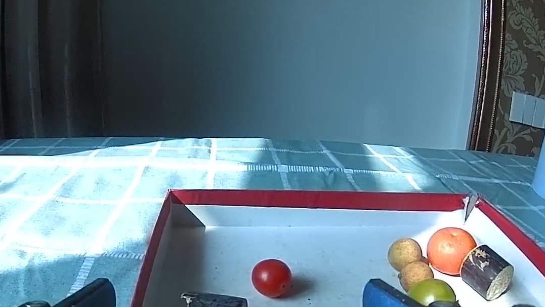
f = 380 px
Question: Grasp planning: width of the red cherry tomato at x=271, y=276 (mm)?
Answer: 25 millimetres

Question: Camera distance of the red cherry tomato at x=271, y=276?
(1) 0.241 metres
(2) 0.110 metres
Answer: 1

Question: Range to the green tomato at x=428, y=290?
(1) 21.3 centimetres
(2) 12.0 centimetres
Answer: 1

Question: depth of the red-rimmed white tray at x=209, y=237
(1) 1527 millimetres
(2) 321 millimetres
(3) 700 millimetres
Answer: 2

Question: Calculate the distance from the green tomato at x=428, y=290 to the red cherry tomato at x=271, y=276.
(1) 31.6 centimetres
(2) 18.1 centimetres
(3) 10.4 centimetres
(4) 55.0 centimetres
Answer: 3

